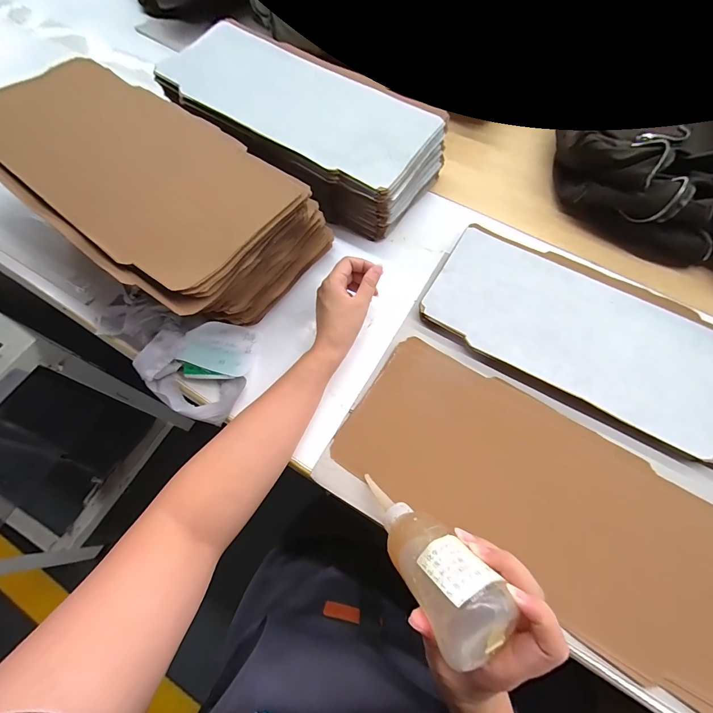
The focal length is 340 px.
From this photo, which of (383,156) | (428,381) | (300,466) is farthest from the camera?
(383,156)

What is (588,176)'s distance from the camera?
50.1cm

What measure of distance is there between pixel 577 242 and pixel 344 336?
1.294 ft

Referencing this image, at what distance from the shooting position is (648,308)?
0.447 m

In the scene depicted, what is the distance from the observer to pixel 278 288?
0.437 m

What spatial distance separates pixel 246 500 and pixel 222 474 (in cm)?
3.6

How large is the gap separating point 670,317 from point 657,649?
0.368m

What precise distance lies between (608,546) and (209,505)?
400mm

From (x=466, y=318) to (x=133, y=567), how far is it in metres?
0.410

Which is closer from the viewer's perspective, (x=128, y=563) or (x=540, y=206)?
(x=128, y=563)

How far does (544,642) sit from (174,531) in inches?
10.98

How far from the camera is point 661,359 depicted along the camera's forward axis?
0.416m

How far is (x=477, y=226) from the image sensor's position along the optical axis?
0.495 meters

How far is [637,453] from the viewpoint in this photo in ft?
1.269

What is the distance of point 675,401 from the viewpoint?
398mm

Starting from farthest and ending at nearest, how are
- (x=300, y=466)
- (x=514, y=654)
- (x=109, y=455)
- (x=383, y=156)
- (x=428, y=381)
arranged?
1. (x=109, y=455)
2. (x=383, y=156)
3. (x=428, y=381)
4. (x=300, y=466)
5. (x=514, y=654)

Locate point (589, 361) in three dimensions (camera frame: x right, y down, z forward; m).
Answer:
(0.284, 0.007, 0.418)

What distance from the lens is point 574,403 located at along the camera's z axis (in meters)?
0.404

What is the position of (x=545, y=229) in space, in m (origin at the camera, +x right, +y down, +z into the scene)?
(0.293, -0.197, 0.531)

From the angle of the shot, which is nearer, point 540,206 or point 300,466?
point 300,466

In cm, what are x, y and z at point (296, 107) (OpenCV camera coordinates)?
(-8.8, -36.7, 50.6)

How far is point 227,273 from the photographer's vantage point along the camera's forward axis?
0.354 meters
